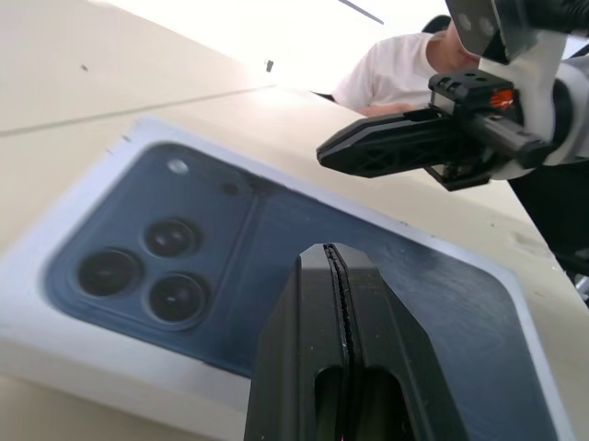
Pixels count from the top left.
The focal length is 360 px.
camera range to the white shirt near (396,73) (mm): 978
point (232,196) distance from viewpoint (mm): 139
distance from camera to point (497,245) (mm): 362
